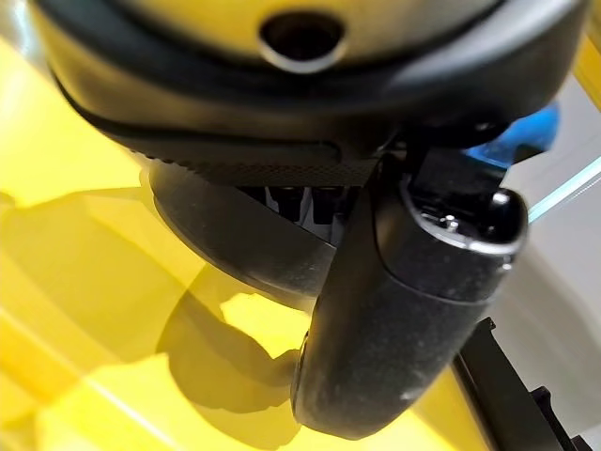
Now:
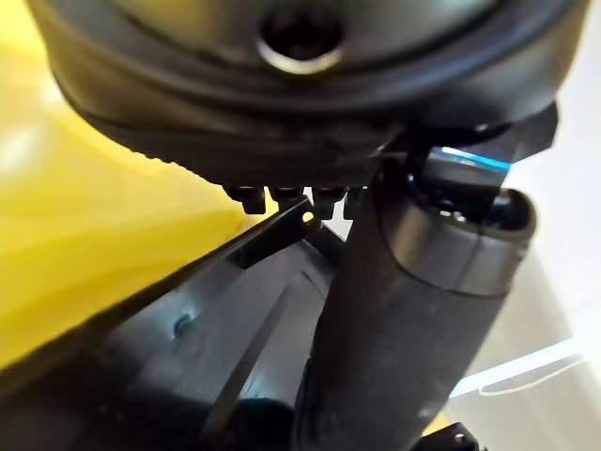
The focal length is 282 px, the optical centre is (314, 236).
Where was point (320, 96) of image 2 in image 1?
on the gripper
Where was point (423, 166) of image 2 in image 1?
on the gripper
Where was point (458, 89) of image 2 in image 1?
on the gripper
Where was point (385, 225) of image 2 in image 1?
on the gripper
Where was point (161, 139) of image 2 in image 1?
on the gripper
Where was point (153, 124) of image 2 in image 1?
on the gripper
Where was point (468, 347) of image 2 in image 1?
on the gripper
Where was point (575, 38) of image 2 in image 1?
on the gripper
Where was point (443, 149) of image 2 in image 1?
moved
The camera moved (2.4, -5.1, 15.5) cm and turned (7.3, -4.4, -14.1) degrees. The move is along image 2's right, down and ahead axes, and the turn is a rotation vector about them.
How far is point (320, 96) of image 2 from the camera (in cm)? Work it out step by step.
Match in image 1: it moves with the camera, so can't triangulate
Depth ≈ 5.0 cm
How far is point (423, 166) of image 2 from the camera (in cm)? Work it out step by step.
Match in image 1: it moves with the camera, so can't triangulate
Depth ≈ 5.4 cm
